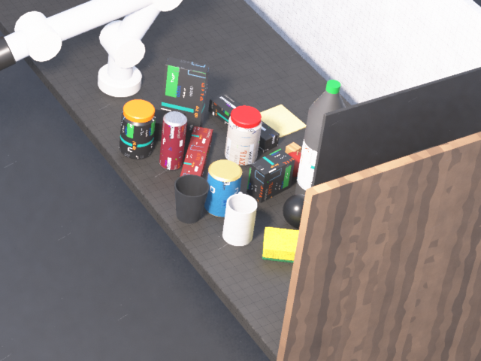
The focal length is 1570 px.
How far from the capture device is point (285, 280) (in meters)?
3.317

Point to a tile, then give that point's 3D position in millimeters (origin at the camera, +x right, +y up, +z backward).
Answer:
(282, 120), at (100, 143, -3741)

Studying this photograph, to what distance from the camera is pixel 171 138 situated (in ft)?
11.462

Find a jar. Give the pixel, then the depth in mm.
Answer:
(243,135), 3535 mm

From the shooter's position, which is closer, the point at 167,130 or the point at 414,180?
the point at 414,180

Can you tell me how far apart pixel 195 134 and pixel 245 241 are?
0.349 metres

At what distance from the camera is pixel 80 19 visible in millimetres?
3556

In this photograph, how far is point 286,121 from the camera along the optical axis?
3741 mm

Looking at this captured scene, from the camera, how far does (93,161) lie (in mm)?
4739

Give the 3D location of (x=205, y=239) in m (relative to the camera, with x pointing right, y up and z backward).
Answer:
(-0.076, -0.128, -3.389)

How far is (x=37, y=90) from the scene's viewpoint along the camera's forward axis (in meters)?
4.981

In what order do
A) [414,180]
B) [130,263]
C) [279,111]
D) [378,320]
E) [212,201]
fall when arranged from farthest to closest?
[130,263]
[279,111]
[212,201]
[378,320]
[414,180]

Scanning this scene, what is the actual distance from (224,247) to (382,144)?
440mm

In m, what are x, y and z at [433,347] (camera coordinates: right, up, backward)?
(0.417, -0.360, -3.386)

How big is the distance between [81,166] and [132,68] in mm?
1021

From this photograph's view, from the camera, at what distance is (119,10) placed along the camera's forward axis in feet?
11.788

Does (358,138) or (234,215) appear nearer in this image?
(358,138)

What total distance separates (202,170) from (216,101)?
25.1cm

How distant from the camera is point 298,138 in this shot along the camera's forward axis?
3700 mm
